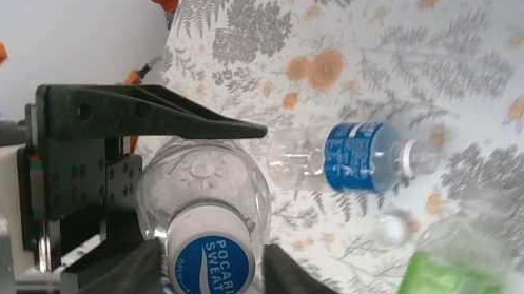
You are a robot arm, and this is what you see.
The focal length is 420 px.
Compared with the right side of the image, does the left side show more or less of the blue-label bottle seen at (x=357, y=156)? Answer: less
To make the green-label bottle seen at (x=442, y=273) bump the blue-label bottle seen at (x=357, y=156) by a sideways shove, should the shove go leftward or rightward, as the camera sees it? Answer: leftward
